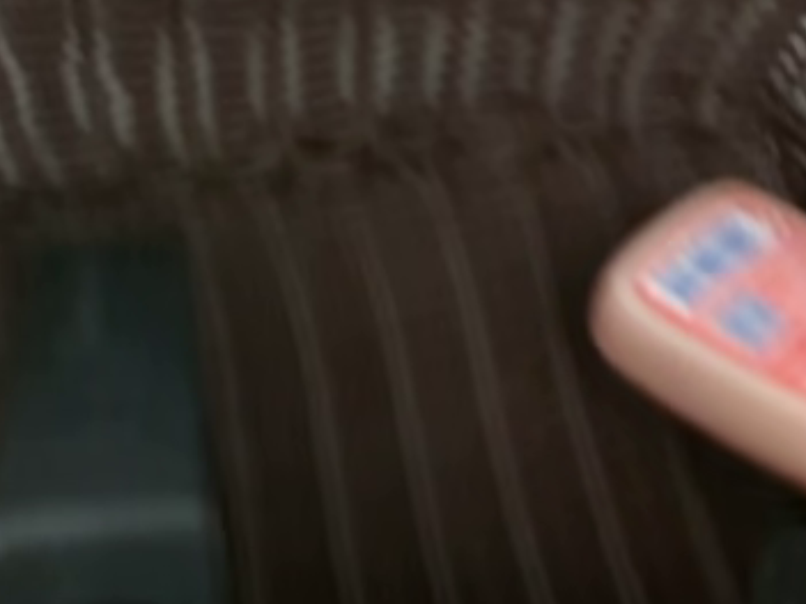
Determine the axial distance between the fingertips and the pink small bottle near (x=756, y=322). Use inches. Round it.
approx. 6 inches
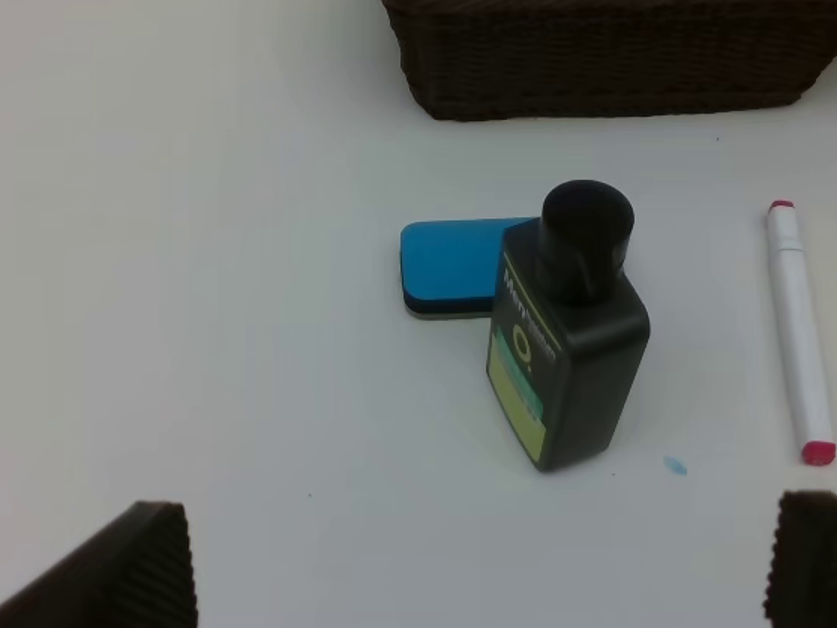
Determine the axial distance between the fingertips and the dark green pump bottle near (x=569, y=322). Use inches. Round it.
approx. 8 inches
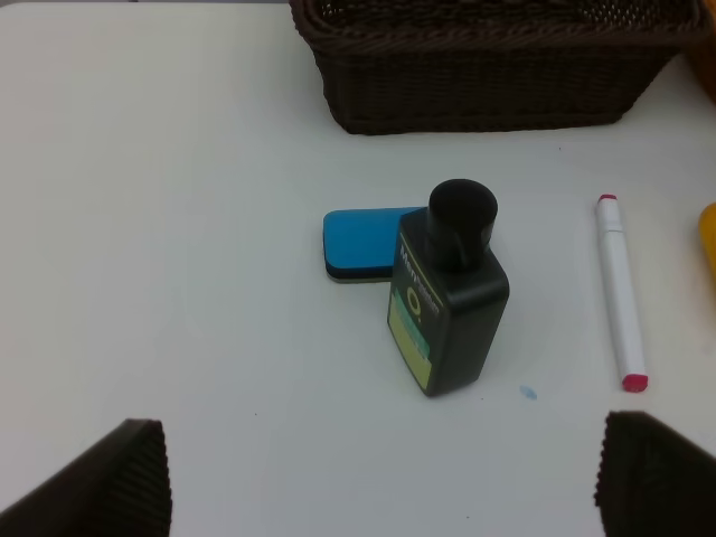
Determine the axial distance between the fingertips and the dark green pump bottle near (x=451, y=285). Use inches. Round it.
approx. 8 inches
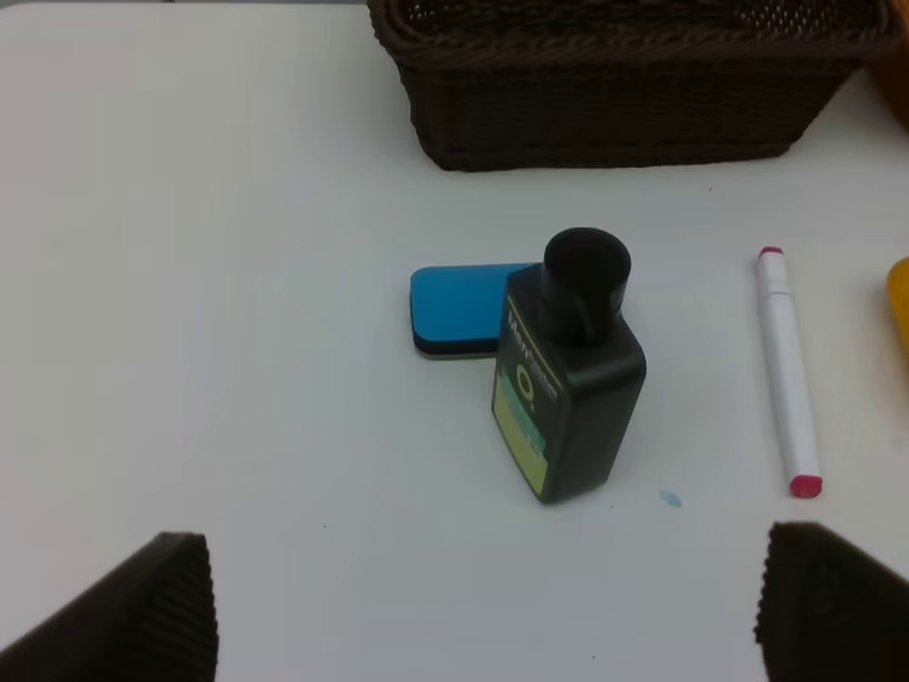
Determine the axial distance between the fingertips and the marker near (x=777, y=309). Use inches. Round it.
approx. 13 inches
